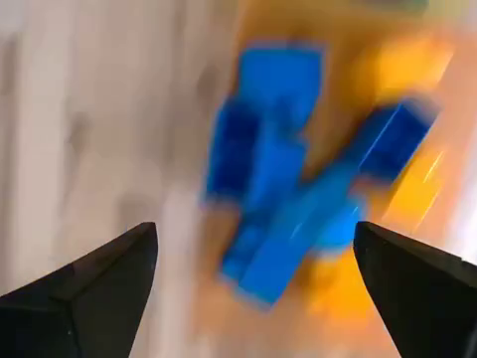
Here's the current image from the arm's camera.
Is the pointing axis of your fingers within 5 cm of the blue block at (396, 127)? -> No
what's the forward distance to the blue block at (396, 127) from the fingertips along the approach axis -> I'd say 14.5 cm.
